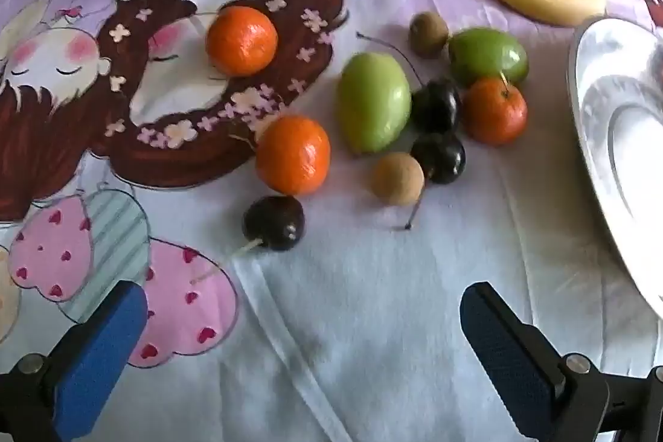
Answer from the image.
Viewed in portrait after a clockwise quarter-turn, does the tangerine near x=496, y=108 lie toward the top or bottom?
bottom

After rotating the image 180 degrees, would the dark cherry near x=274, y=220 be shown higher than the tangerine near x=496, y=108?
yes

If the wrist camera were rolled a half turn about its viewing axis before the shot, which side of the tangerine near x=496, y=108 would the dark cherry near x=274, y=220 appear on, left or right?
right

